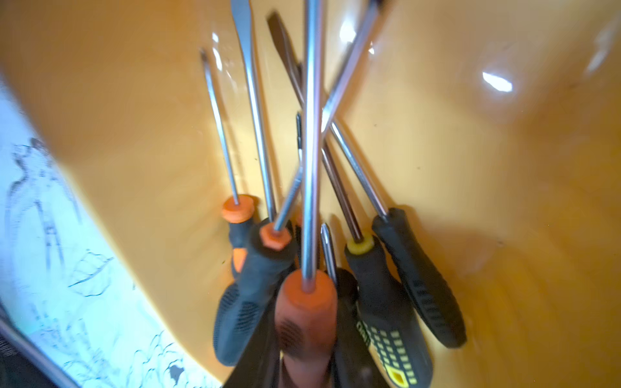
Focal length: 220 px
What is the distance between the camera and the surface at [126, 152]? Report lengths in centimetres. Around 8.3 cm.
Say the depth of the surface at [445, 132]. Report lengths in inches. Around 3.2 in.
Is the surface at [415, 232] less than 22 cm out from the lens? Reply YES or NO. YES
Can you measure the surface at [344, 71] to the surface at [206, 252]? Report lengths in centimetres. Close to 11.4 cm.
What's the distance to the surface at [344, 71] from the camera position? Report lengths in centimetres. 7.5 cm from the camera.
